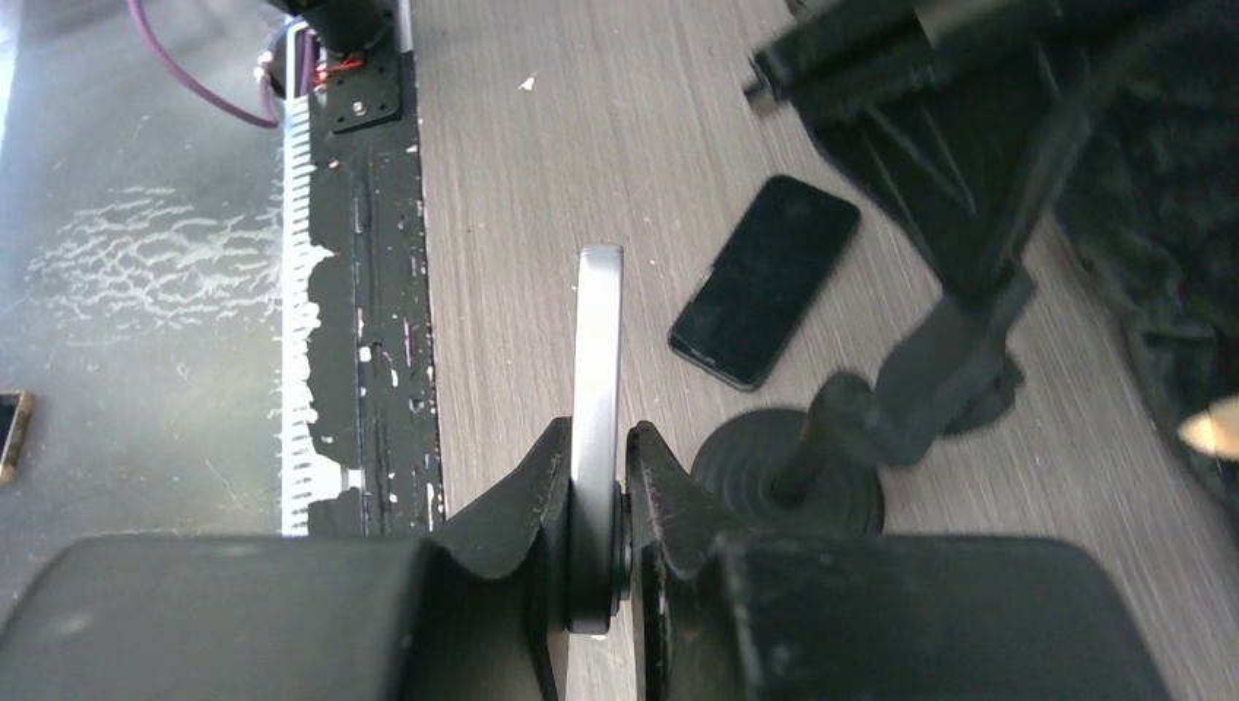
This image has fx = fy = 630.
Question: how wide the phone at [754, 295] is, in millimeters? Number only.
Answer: 70

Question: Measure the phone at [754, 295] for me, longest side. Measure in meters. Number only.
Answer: 0.147

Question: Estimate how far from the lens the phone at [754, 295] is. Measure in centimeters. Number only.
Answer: 42.2

